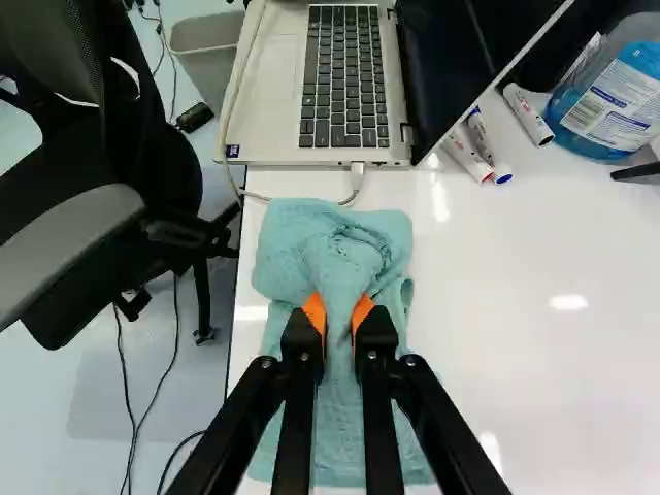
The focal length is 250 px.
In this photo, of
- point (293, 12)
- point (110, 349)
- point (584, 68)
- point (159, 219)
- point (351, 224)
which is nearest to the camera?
point (351, 224)

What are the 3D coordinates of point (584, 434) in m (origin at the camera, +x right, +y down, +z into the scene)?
(0.198, 0.143, 0.191)

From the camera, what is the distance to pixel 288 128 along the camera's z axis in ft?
0.930

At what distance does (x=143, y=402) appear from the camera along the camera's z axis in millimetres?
878

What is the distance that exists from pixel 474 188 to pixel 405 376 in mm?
236

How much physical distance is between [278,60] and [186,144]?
0.385m

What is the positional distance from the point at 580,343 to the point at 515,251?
0.319ft

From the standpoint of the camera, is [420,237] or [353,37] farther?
[353,37]

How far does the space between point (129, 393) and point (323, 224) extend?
116.9 centimetres

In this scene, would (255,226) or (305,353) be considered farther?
(255,226)

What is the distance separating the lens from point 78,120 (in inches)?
22.61

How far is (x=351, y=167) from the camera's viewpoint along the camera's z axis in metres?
0.278

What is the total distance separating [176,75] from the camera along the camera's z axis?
148.5 centimetres

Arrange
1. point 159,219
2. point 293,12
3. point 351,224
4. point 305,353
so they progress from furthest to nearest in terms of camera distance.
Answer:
point 159,219, point 293,12, point 351,224, point 305,353

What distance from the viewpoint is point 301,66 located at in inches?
12.53

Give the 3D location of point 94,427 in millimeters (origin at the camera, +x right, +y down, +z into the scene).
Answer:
(-884, 611, 852)

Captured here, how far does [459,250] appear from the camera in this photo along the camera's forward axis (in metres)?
0.245

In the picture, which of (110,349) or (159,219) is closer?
(159,219)

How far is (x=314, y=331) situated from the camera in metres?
0.122

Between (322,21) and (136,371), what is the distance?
1.207m

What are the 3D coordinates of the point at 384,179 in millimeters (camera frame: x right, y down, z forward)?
(49, -86, 274)

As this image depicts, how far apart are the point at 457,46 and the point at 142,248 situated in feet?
1.768

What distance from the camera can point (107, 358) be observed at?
3.047 feet
